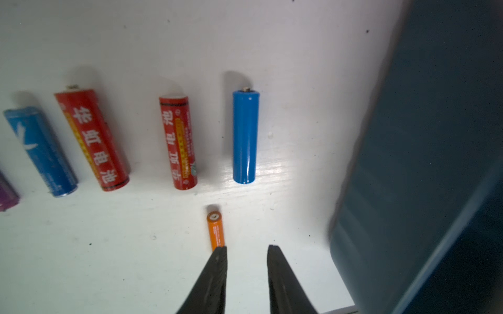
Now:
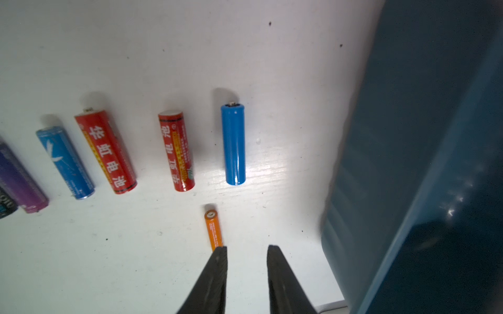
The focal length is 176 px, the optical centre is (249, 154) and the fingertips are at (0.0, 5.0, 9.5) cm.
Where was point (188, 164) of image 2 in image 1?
[192, 159]
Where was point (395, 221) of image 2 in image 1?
[443, 223]
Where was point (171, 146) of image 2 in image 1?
[173, 136]
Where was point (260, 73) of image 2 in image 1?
[278, 56]
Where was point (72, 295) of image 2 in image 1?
[47, 308]
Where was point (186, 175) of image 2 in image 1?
[188, 170]
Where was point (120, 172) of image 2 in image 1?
[110, 164]
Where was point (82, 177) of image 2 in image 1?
[62, 170]
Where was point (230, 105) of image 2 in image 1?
[244, 91]
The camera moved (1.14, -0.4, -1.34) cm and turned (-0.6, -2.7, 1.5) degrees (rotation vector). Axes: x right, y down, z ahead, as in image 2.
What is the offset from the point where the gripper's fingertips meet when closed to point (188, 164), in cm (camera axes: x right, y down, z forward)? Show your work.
Match in image 1: (192, 159)
Lens distortion: small
Without the rotation = (192, 159) rotated by (0.6, 2.7, -1.5) degrees = (201, 158)
Disparity in x = 201 - 188 = 13 px
Pixels from centre = 201 - 249 = -48 px
Depth = (focal length * move right - pixels from centre * move ahead) / disparity = (176 * 1.14 - (-48) * (-1.34)) / 13 = (200.64 - 64.32) / 13 = 136.32 / 13 = 10.5 cm
Right of the camera = (x - centre x) * depth / focal length = (188 - 249) * 10.5 / 176 = -3.6 cm
Down from the camera = (y - centre y) * depth / focal length = (164 - 154) * 10.5 / 176 = 0.6 cm
From the fingertips = (right, down, depth) - fingertips = (-3.6, 0.6, 10.5) - (0.0, 5.0, 9.5) = (-3.6, -4.4, 1.0) cm
If I closed now, would that point be between the fingertips? no
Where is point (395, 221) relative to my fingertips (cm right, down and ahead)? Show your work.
Match in image 1: (443, 223)
Lens distortion: small
Without the rotation = (443, 223) rotated by (0.6, 2.7, -1.5) degrees = (463, 219)
Disparity in x = 463 - 395 = 68 px
Pixels from centre = 463 - 249 = 214 px
Depth = (focal length * move right - pixels from centre * move ahead) / disparity = (176 * 1.14 - 214 * (-1.34)) / 68 = (200.64 - (-286.76)) / 68 = 487.4 / 68 = 7.2 cm
Right of the camera = (x - centre x) * depth / focal length = (395 - 249) * 7.2 / 176 = 6.0 cm
Down from the camera = (y - centre y) * depth / focal length = (221 - 154) * 7.2 / 176 = 2.7 cm
From the fingertips = (right, down, depth) - fingertips = (6.0, 2.7, 7.2) - (0.0, 5.0, 9.5) = (6.0, -2.3, -2.3) cm
If I closed now, would that point be between the fingertips? no
